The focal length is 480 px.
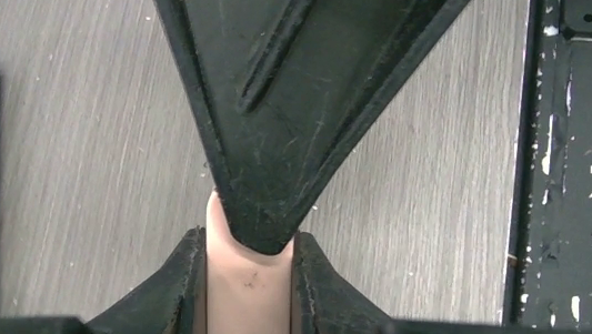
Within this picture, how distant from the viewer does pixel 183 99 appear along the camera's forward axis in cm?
37.1

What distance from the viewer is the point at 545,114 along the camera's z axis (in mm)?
337

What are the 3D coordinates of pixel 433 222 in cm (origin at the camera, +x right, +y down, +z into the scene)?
(9.1, 3.7, 32.8)

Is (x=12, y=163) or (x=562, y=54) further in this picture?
(x=12, y=163)

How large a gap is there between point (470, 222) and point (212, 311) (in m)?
0.248

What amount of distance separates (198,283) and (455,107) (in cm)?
28.6

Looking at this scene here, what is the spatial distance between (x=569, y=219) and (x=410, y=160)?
0.344ft

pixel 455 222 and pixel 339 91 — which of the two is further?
pixel 455 222

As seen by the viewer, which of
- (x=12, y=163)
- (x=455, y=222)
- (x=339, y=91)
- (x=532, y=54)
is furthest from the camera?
(x=12, y=163)

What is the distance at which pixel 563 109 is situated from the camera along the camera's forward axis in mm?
337

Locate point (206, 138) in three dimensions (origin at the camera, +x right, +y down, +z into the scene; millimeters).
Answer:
(-19, -6, 101)

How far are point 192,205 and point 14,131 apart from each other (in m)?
0.171

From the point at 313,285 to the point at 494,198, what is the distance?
0.861 feet

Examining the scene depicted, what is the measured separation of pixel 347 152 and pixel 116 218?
29.1 cm

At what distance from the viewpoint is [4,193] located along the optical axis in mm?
368

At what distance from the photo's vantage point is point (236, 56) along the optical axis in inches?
3.81

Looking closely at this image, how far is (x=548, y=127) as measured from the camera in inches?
13.18

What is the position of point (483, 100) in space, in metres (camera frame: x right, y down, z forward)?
(0.129, -0.046, 0.345)

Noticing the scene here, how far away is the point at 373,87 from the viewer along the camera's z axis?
0.099 metres

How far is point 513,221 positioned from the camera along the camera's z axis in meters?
0.326

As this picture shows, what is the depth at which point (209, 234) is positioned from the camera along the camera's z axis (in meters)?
0.119

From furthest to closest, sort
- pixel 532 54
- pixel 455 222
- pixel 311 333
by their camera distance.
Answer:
1. pixel 532 54
2. pixel 455 222
3. pixel 311 333
